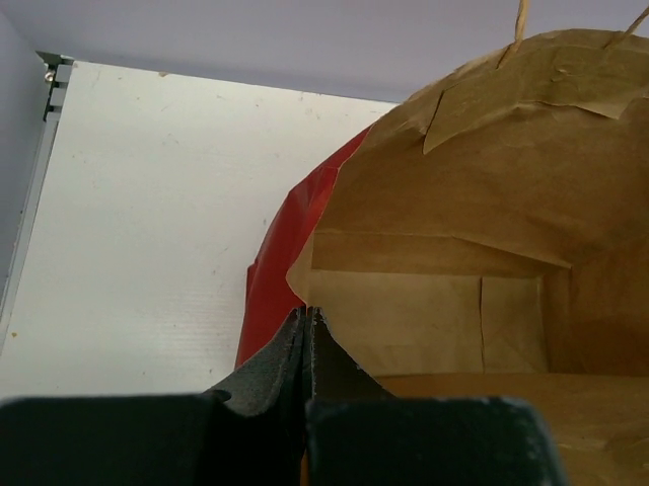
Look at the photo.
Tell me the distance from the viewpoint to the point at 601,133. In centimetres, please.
Its depth is about 22.8 cm.
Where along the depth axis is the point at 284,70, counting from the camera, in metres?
Somewhere near 0.436 m.
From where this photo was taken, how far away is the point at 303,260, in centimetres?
I'd estimate 15.8 cm.
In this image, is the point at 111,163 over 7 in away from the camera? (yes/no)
Yes
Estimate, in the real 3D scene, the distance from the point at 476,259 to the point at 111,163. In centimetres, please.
It comes to 36.8 cm.
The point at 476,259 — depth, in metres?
Roughly 0.371 m from the viewpoint.
